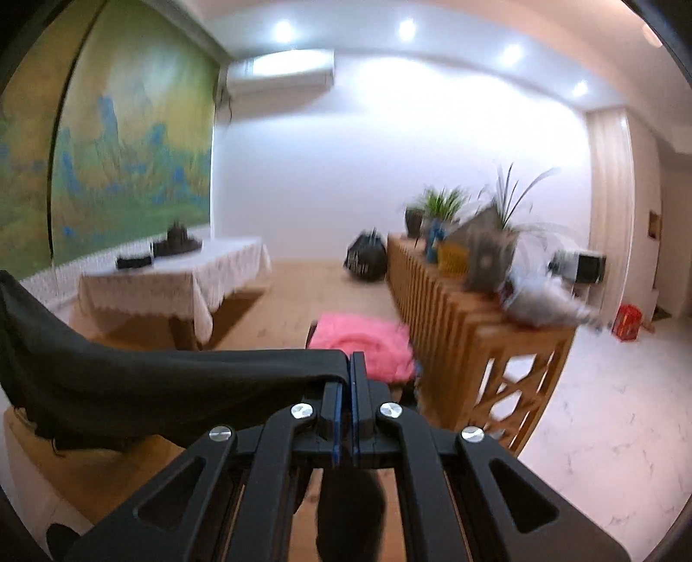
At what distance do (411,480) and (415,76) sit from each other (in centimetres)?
240.1

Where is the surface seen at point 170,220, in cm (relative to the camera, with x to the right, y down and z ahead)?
(-110.9, -41.8, 136.7)

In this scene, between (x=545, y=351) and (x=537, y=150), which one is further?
(x=537, y=150)

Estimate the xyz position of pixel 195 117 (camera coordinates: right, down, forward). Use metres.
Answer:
(-1.086, -1.224, 1.393)

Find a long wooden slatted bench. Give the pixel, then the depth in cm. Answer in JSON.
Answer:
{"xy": [454, 311], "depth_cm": 51.5}

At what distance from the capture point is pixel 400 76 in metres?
1.602

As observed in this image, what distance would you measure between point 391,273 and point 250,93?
1858mm

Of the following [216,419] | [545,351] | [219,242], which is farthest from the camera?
[219,242]

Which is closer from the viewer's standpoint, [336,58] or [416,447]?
[416,447]

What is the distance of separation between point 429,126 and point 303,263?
1.482 metres

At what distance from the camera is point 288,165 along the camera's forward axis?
182.0 cm

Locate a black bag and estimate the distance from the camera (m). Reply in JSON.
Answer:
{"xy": [366, 257], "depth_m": 1.543}

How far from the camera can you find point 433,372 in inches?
24.20

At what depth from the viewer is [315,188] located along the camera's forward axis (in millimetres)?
1871

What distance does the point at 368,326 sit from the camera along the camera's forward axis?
670 mm

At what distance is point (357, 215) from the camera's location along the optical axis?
1.925 m

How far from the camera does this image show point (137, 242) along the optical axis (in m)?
1.083

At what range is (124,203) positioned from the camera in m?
0.941

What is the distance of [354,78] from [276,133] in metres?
0.772
